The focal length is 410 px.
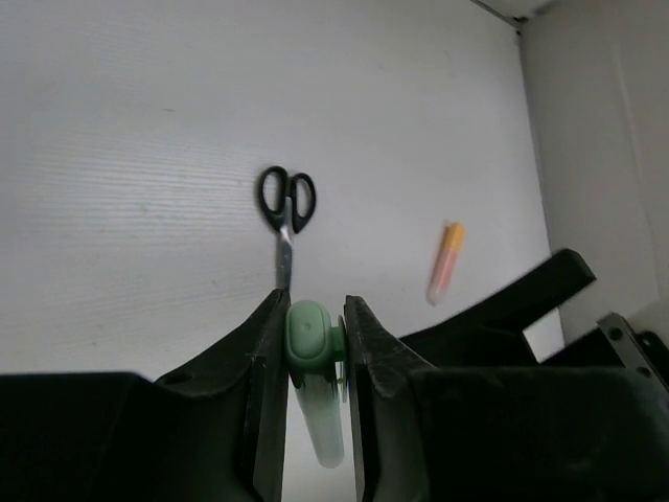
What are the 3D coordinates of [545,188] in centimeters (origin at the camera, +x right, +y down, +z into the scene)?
(41.6, -13.7, 81.5)

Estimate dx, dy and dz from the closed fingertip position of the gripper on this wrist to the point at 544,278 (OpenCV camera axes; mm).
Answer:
(109, -5, 53)

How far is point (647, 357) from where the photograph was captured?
7.29 inches

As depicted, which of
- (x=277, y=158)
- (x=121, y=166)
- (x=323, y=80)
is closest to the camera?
(x=121, y=166)

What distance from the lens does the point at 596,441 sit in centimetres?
3.1

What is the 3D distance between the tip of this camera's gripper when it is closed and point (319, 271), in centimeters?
27.0

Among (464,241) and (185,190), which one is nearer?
(185,190)

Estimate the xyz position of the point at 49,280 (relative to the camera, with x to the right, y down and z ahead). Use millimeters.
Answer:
(-193, 16, 271)

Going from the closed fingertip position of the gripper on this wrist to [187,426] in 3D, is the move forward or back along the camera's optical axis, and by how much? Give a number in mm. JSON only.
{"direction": "back", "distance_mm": 101}

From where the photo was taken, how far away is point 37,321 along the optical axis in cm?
26.5

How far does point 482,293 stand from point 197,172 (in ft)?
1.473

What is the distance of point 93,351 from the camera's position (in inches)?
11.15

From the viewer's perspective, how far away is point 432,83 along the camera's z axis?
1.929 ft

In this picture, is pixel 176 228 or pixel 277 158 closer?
pixel 176 228

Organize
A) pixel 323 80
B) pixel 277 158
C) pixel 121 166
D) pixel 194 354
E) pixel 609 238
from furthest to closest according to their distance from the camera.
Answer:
pixel 609 238, pixel 323 80, pixel 277 158, pixel 194 354, pixel 121 166

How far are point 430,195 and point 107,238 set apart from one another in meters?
0.398

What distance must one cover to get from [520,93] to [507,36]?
111 millimetres

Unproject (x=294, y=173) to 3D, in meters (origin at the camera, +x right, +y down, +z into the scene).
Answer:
(-0.043, -0.084, 0.411)

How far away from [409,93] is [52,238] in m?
0.450

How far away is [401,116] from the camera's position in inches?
21.02

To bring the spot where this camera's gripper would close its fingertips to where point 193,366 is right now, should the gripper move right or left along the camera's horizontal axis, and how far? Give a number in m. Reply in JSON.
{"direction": "left", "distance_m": 0.023}

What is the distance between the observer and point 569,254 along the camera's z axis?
199mm

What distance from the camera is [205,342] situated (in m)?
0.335

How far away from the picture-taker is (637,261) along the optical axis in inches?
29.65

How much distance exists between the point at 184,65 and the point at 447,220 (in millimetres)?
382

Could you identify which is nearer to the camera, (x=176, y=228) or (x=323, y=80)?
(x=176, y=228)
